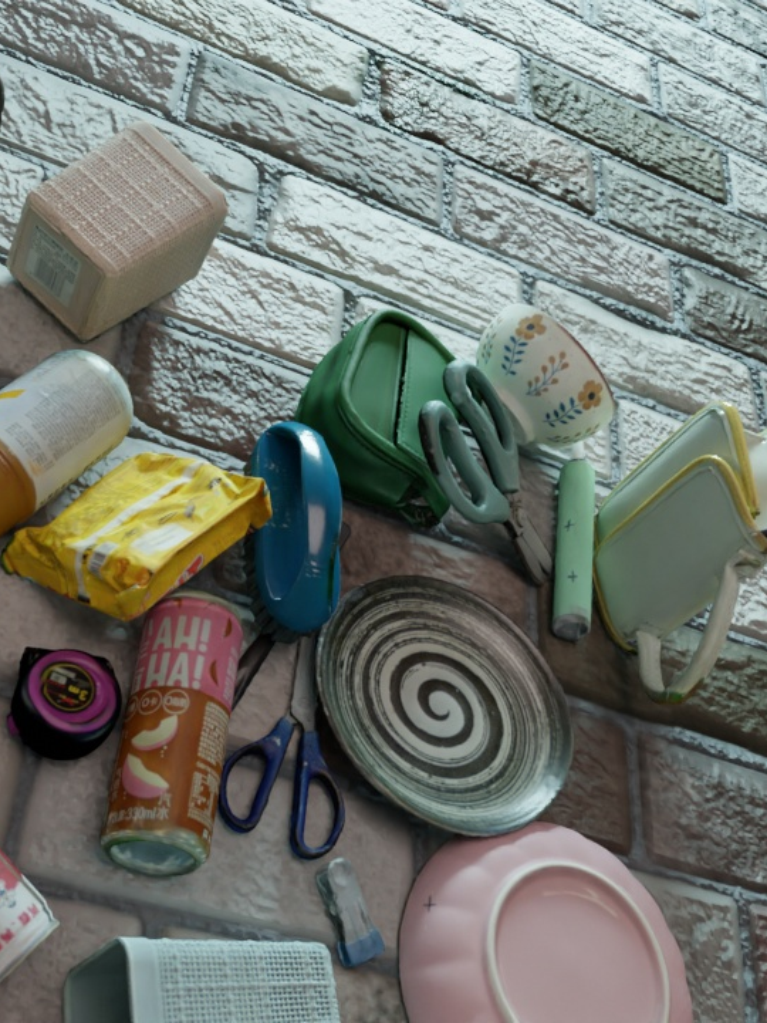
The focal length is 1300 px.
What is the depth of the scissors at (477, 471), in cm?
87.8
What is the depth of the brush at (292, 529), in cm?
78.8
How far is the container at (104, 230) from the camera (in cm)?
85.4
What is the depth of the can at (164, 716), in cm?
70.7
